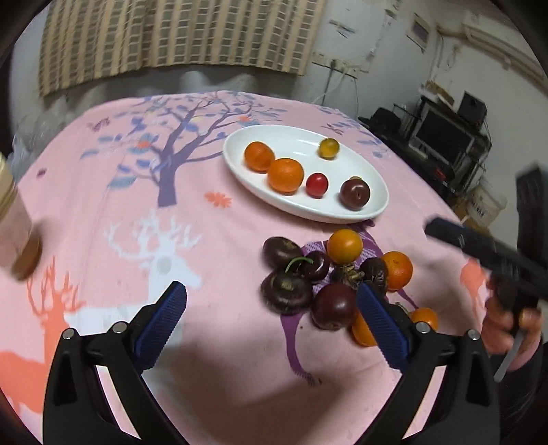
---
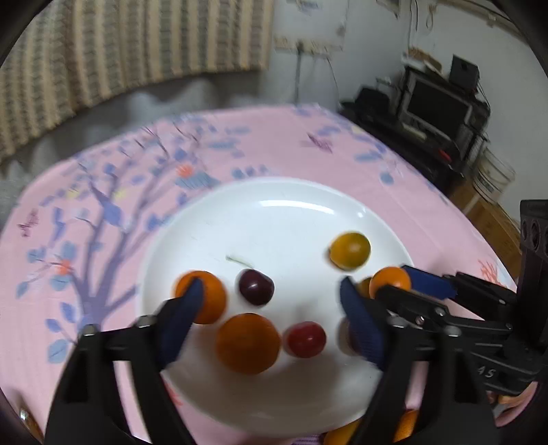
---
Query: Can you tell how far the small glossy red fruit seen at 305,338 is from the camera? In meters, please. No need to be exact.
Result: ~0.13 metres.
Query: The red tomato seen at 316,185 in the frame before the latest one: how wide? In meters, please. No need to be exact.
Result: ~0.03 metres.
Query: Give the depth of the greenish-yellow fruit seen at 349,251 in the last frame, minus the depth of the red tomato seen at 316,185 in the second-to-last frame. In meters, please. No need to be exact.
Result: -0.07 metres.
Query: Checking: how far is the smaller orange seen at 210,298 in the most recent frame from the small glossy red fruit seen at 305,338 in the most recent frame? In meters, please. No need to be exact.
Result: ~0.07 metres.
